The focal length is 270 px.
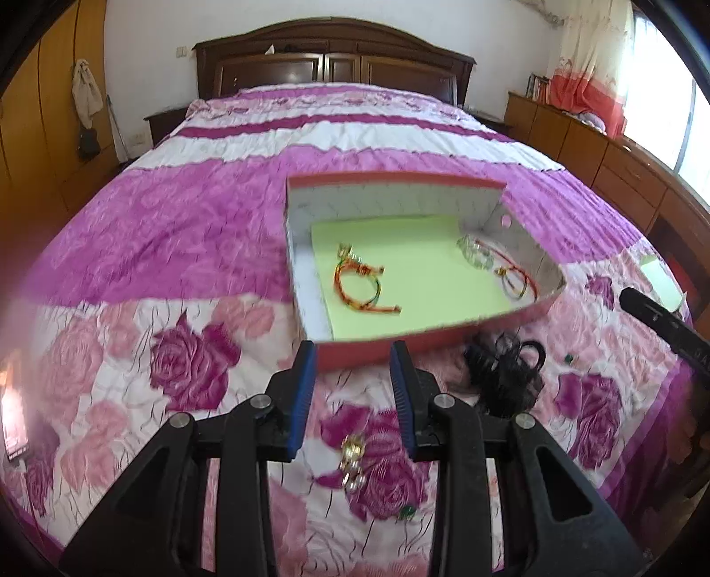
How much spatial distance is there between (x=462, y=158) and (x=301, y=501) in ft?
2.388

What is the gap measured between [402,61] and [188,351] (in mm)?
2101

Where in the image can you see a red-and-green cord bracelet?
[362,284]

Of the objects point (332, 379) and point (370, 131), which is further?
point (370, 131)

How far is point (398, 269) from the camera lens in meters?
0.287

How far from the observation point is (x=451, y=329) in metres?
0.187

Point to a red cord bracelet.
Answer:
[517,278]

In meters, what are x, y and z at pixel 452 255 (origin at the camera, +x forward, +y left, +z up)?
(0.310, -0.122, 0.033)

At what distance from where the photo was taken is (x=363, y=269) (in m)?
0.276

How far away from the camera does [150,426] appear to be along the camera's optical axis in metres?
0.142

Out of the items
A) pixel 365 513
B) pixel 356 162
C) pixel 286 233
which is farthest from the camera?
pixel 356 162

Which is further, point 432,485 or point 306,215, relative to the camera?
point 306,215

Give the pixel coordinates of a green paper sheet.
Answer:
(661, 280)

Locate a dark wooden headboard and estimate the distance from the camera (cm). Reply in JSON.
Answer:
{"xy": [333, 58], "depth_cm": 137.0}

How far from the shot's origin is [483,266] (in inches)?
11.75

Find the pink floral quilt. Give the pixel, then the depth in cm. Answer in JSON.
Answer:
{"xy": [178, 355], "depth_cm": 19.0}

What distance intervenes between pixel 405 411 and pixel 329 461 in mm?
111

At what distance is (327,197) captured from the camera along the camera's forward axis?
271mm

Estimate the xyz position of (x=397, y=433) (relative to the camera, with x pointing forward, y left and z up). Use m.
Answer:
(0.170, -0.033, -0.106)

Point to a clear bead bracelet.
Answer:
(475, 253)

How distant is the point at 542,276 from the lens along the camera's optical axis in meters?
0.267

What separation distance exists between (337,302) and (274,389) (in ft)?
0.546

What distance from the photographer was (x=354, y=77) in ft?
4.791
